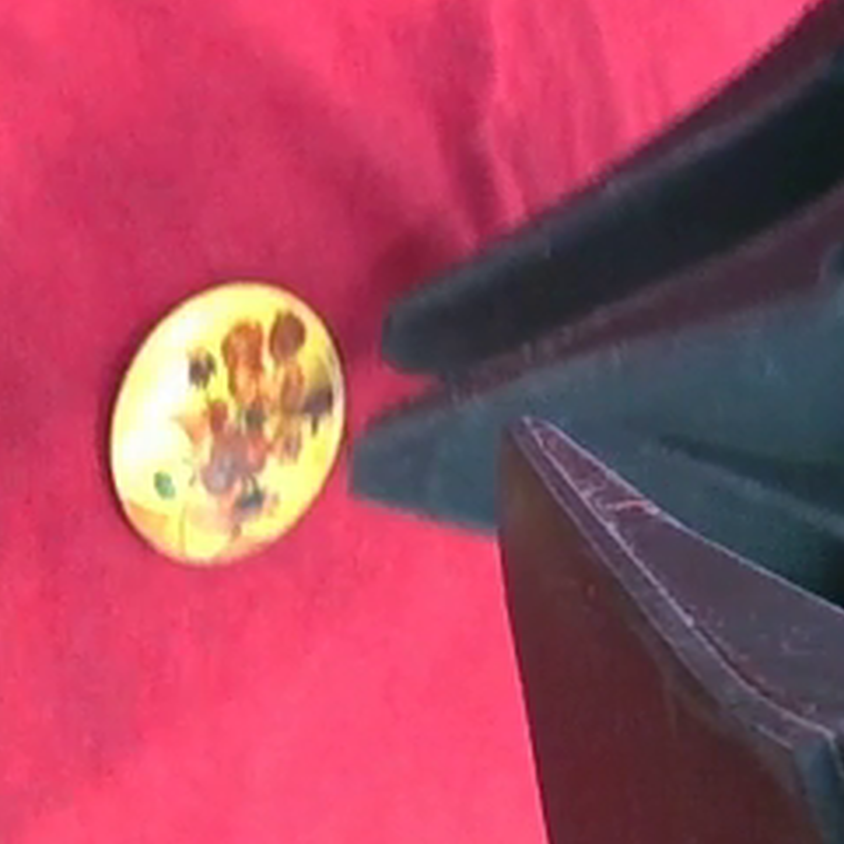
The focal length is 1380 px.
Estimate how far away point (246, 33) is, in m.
0.216
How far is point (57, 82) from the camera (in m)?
0.194
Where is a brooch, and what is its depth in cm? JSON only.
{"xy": [229, 418], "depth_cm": 21.7}
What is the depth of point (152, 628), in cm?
21.4
